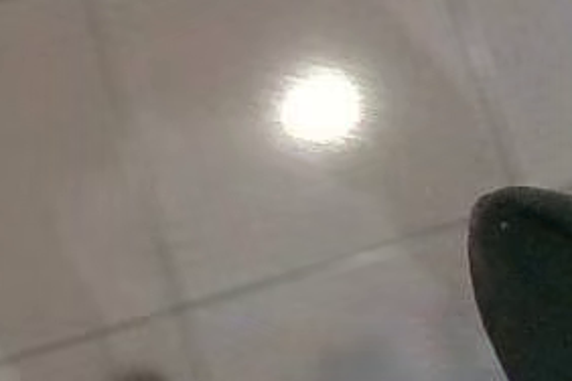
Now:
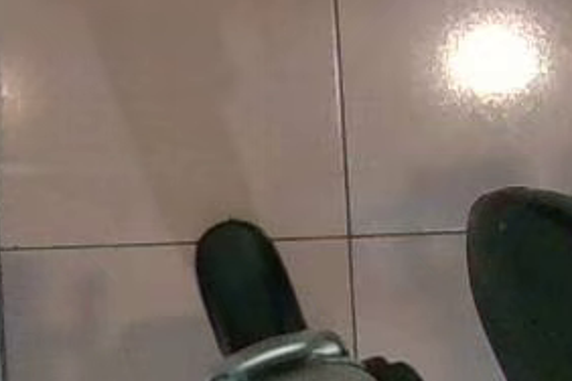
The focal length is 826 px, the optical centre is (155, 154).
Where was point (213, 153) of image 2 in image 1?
[34, 257]
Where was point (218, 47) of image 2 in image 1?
[16, 156]
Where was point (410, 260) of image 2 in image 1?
[241, 314]
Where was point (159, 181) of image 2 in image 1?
out of view
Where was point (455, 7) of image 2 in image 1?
[223, 72]
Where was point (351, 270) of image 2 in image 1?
[190, 338]
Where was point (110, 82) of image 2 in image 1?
out of view
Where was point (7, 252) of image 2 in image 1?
out of view
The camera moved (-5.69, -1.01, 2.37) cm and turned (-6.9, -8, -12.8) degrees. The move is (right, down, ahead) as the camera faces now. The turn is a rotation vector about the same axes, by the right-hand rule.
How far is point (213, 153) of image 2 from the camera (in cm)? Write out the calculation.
Same point in image 1: (34, 257)
Lens distortion: small
With the camera's turn undone = (34, 257) rotated by (6.9, 8, 12.8) degrees = (141, 141)
Shift in x = 141 - 213 = -72 px
Pixels from centre = 141 - 155 = -14 px
Depth = (focal length × move right - pixels from centre × move ahead) / shift = (826 × (-5.69) - (-14) × 2.37) / (-72) = (-4699.94 - (-33.18)) / (-72) = -4666.76 / (-72) = 64.8 cm
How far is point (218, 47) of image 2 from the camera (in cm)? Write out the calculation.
Same point in image 1: (16, 156)
Lens distortion: small
With the camera's turn undone = (16, 156) rotated by (6.9, 8, 12.8) degrees = (145, 39)
Shift in x = 145 - 218 = -73 px
Pixels from centre = 145 - 155 = -10 px
Depth = (focal length × move right - pixels from centre × move ahead) / shift = (826 × (-5.69) - (-10) × 2.37) / (-73) = (-4699.94 - (-23.7)) / (-73) = -4676.24 / (-73) = 64.1 cm
